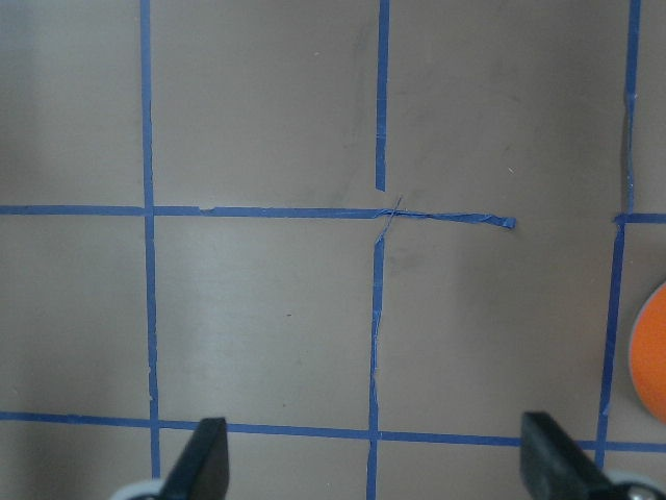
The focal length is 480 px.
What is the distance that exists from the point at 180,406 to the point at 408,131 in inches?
15.13

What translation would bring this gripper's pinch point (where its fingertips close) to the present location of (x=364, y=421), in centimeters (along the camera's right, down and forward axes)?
(2.0, 12.5, 36.1)

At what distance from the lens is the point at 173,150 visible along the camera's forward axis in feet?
1.657

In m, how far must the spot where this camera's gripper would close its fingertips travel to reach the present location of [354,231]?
0.349

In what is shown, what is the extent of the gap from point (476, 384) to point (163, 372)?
0.338 metres

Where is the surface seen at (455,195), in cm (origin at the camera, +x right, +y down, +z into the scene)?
(12.2, -5.7, 48.9)

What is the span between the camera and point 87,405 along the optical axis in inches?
21.38

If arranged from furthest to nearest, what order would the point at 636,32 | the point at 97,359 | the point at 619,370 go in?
the point at 97,359 > the point at 619,370 > the point at 636,32

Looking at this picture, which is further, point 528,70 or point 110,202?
point 110,202

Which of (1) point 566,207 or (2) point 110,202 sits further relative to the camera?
(2) point 110,202

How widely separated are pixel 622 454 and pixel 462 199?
317 millimetres

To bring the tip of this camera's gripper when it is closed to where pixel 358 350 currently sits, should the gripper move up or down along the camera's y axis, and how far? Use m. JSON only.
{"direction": "down", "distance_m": 0.047}

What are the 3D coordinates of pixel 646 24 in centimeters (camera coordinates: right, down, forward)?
(29.8, -21.7, 45.8)

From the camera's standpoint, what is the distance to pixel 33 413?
54.9 cm

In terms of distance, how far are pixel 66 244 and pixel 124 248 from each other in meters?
0.066

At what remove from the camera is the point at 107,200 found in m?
0.516

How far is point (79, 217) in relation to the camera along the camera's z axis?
52.0 centimetres

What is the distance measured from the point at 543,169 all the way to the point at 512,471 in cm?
31.9

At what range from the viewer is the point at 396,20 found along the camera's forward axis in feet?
1.558

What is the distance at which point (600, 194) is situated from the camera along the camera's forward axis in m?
0.478

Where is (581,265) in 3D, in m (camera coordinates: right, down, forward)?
(0.249, 0.013, 0.487)

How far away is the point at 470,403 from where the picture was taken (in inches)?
20.11

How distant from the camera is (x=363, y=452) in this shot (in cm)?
52.5

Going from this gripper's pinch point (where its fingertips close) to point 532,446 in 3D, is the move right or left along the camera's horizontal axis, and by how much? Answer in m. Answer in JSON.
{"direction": "right", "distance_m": 0.044}

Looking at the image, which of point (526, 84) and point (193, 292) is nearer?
point (526, 84)

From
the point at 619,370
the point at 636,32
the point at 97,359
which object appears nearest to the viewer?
the point at 636,32

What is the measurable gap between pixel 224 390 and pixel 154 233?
185 mm
